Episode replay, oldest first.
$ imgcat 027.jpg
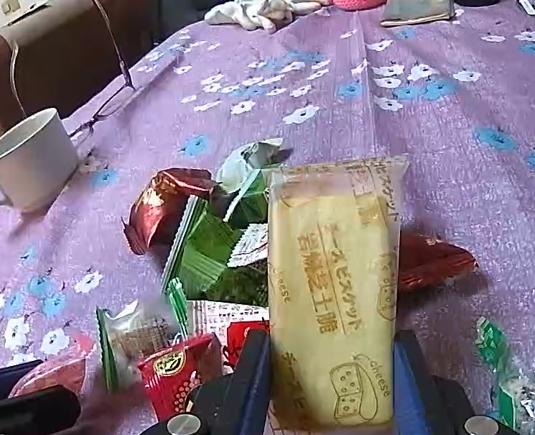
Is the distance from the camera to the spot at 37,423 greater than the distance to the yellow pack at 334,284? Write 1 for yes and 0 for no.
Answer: 1
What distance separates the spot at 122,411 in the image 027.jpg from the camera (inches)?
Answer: around 7 inches
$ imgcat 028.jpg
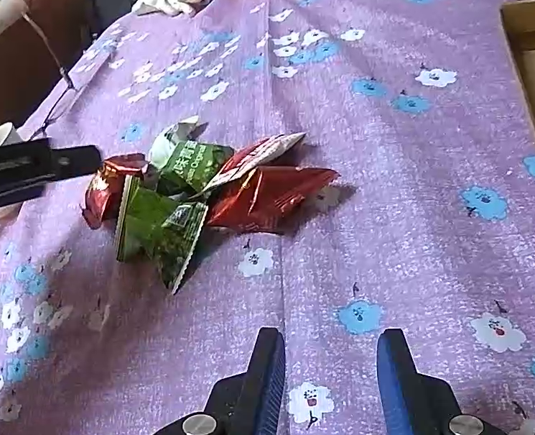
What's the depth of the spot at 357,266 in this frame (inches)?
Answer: around 8 inches
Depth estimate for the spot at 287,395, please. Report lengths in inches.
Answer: around 7 inches
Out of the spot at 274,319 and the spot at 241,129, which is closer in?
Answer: the spot at 274,319
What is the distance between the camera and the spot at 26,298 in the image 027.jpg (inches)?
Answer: around 10 inches
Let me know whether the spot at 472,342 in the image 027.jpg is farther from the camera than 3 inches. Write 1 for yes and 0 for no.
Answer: 1
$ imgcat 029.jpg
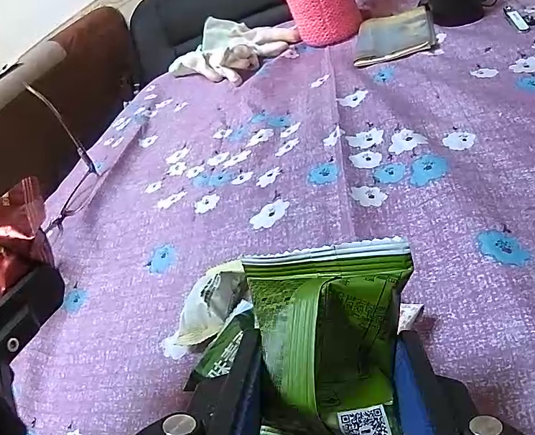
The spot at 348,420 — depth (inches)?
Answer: around 4 inches
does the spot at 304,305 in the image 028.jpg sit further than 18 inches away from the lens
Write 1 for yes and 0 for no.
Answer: 0
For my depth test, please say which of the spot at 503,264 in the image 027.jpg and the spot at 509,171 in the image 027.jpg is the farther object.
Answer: the spot at 509,171 in the image 027.jpg
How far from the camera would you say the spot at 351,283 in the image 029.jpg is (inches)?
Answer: around 4 inches
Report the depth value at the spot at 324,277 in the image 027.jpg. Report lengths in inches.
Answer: around 5 inches
